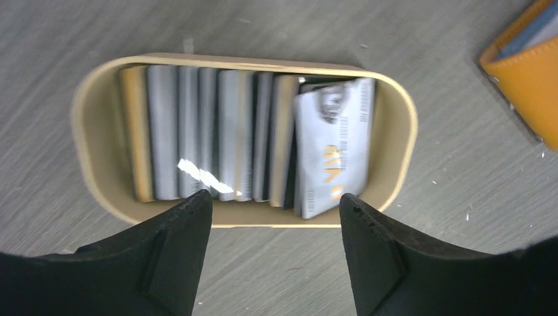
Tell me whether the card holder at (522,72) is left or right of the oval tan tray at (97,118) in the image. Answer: right
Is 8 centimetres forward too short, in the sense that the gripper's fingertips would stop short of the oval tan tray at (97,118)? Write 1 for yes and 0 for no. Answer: 0
